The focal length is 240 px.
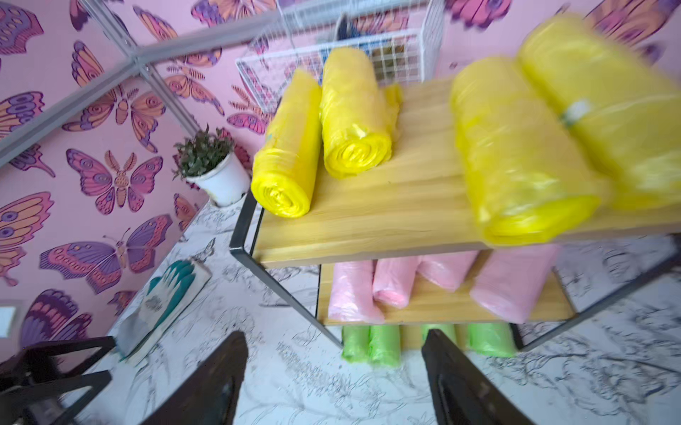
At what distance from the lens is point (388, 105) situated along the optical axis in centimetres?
22.5

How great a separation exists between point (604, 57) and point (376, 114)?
0.137m

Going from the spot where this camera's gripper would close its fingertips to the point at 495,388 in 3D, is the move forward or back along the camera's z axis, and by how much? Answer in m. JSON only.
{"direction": "back", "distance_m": 0.030}

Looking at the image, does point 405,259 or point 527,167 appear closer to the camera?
point 527,167

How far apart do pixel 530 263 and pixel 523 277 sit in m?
0.017

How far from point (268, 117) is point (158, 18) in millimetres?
309

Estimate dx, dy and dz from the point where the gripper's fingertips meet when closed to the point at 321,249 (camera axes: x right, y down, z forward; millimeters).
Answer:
(-11, -21, 88)

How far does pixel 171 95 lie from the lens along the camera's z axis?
29.25 inches

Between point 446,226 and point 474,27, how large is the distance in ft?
1.213

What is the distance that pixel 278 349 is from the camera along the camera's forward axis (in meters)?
0.485

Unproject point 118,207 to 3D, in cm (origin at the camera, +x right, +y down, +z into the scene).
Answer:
(-60.9, -0.3, 67.5)

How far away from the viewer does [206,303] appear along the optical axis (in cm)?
59.6

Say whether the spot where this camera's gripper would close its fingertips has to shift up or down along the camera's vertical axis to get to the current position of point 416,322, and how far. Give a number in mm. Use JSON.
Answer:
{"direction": "down", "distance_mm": 79}

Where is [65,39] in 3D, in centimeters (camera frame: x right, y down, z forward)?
(-62.1, -36.4, 55.2)

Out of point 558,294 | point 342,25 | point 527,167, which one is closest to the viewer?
point 527,167

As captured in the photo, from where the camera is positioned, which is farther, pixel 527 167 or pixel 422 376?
pixel 422 376

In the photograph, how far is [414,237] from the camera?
0.543ft

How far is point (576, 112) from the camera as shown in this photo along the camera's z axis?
142mm

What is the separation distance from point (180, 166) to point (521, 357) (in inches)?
33.35

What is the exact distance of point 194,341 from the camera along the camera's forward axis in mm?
545

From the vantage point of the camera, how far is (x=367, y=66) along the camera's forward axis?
0.236 metres

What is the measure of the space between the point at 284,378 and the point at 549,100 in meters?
0.526

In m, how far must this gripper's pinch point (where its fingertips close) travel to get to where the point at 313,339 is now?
0.431

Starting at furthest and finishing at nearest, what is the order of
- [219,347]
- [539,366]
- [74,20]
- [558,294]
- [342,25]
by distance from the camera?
[74,20], [539,366], [342,25], [558,294], [219,347]

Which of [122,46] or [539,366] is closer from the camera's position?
[539,366]

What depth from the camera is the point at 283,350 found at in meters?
0.481

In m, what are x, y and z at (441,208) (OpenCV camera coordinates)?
(0.077, 0.000, 0.172)
